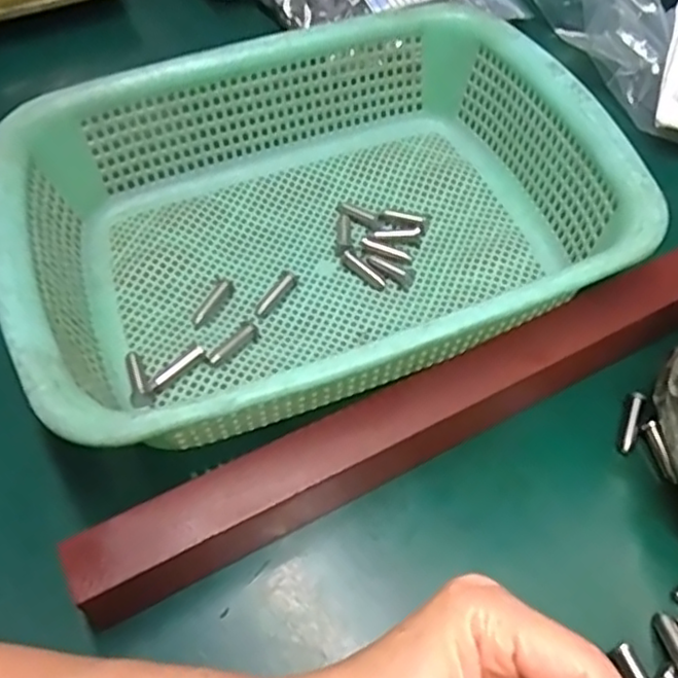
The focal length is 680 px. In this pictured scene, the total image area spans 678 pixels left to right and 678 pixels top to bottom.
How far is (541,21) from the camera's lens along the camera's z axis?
52.6 centimetres

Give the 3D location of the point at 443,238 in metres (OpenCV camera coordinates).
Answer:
(0.063, -0.060, 0.401)

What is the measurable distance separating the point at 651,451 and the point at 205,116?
0.303 m

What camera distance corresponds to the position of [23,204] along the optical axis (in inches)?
12.77

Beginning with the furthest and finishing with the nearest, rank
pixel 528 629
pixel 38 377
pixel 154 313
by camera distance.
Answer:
pixel 154 313
pixel 38 377
pixel 528 629

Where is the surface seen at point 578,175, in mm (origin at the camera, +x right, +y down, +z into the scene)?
(127, -87, 352)

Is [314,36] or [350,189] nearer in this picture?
[314,36]

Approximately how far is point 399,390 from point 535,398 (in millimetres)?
77

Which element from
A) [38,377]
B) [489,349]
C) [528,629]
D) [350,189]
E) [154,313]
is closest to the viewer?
[528,629]

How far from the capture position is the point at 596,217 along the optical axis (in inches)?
13.45

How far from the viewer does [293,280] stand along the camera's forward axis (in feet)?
1.256

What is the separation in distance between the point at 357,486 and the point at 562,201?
192mm

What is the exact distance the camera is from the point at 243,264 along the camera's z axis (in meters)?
0.397

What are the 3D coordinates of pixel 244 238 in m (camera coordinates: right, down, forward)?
(-0.056, -0.061, 0.409)

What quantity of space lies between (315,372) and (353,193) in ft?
0.621

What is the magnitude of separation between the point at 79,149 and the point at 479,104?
237 millimetres

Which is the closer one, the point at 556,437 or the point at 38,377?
the point at 38,377

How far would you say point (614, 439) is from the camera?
33.2cm

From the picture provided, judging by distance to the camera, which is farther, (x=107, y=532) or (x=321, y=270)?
(x=321, y=270)

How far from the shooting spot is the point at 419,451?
316 millimetres

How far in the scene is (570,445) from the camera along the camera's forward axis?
331mm

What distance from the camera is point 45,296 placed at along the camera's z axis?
0.308 metres

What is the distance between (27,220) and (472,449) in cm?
23.5
